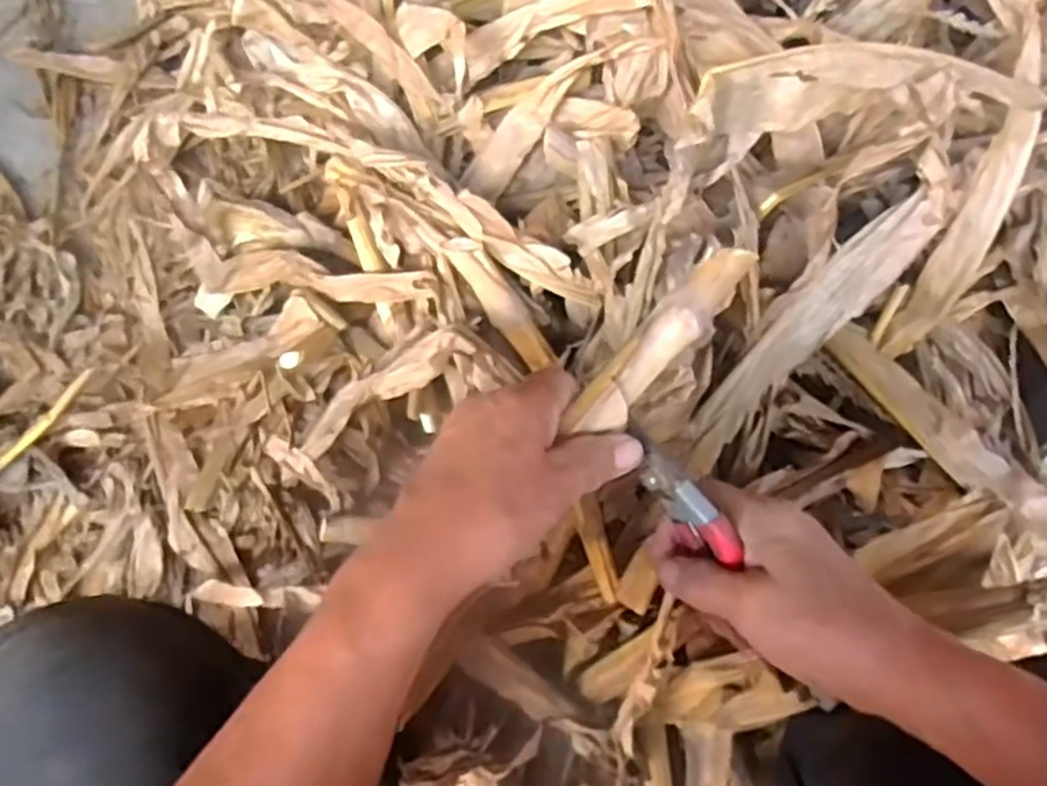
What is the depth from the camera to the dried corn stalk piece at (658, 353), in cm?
43.3
